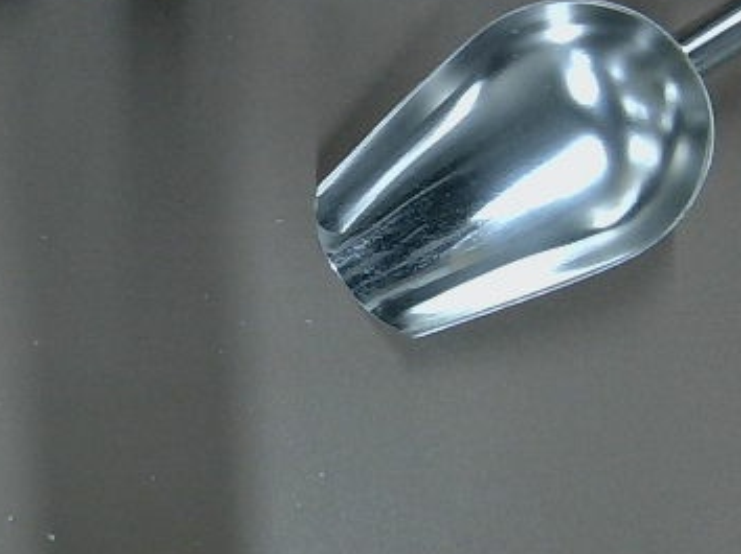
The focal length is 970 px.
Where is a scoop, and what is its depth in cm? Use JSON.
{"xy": [547, 153], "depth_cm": 36.1}
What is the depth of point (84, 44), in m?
0.40
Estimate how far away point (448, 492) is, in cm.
39.1
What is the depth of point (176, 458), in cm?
40.4
